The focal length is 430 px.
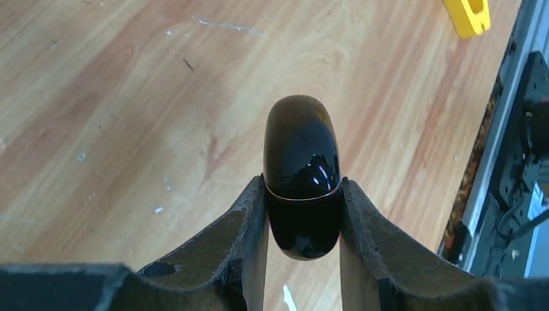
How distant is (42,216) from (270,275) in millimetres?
116

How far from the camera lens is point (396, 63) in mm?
311

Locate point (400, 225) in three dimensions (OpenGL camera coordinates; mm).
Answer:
(92, -51, -307)

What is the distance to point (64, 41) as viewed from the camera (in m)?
0.178

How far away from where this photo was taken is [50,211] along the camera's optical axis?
174mm

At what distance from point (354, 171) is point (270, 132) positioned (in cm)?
15.7

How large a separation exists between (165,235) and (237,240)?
117 millimetres

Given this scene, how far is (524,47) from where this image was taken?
1.506ft

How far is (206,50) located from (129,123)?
2.13 inches

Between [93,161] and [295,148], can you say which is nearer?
[295,148]

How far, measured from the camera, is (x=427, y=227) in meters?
0.328

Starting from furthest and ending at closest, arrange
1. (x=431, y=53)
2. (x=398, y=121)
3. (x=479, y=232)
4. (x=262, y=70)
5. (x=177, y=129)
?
(x=479, y=232) → (x=431, y=53) → (x=398, y=121) → (x=262, y=70) → (x=177, y=129)

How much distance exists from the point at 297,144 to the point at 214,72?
0.109 m

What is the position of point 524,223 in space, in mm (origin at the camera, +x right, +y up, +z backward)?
(250, -68, -409)

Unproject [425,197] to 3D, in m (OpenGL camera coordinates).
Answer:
(0.118, -0.033, -0.327)

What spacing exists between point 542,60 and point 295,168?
47.5cm

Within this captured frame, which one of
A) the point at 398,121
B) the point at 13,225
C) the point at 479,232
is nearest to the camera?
the point at 13,225

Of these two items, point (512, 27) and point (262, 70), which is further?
point (512, 27)

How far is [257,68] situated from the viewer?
23.5cm

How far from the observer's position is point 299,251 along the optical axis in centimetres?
12.8

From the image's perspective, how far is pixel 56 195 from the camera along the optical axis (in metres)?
0.176

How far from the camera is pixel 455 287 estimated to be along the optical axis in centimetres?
6.4

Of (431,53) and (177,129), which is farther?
(431,53)
